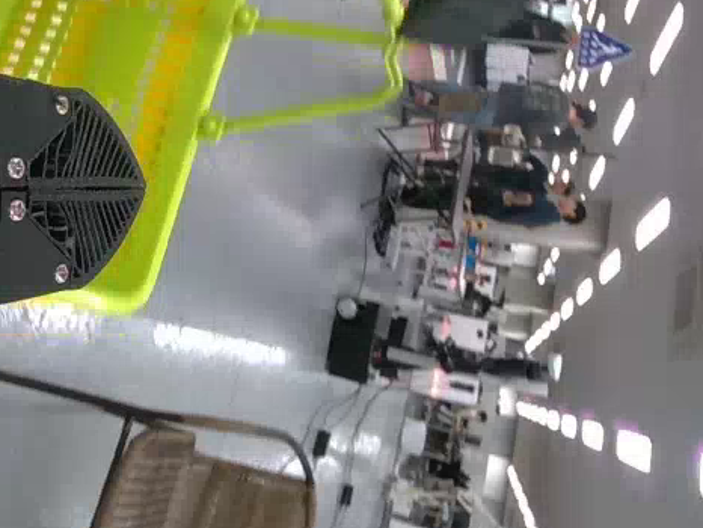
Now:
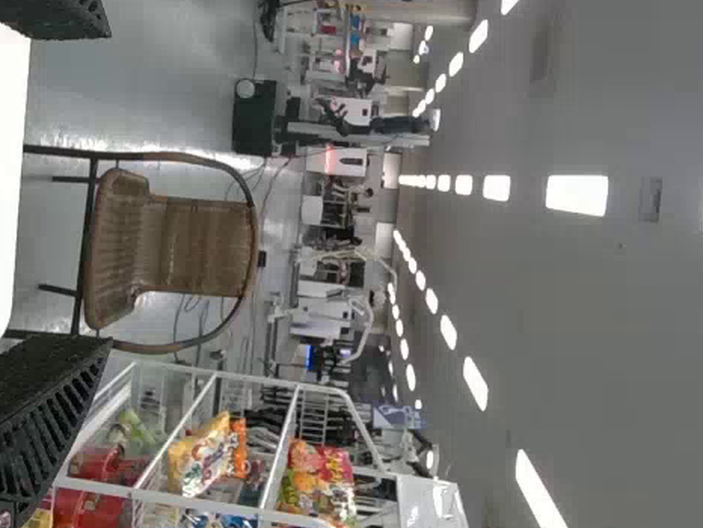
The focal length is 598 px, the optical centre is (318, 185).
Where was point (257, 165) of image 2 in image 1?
[350, 391]
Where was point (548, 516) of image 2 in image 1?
out of view
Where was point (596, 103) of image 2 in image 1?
out of view
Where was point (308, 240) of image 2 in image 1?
[406, 471]
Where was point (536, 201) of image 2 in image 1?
[687, 483]
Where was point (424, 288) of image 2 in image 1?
out of view
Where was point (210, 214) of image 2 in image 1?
[260, 489]
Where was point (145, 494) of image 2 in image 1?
out of view
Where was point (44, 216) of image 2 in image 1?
[85, 451]
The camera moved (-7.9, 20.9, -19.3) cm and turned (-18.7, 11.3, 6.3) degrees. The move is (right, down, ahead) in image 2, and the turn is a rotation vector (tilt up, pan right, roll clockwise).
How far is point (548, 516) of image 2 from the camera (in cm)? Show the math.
Same point in image 1: out of view, so can't triangulate
Estimated depth ≈ 438.6 cm
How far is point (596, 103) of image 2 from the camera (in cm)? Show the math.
Same point in image 1: out of view, so can't triangulate
Estimated depth ≈ 425.0 cm
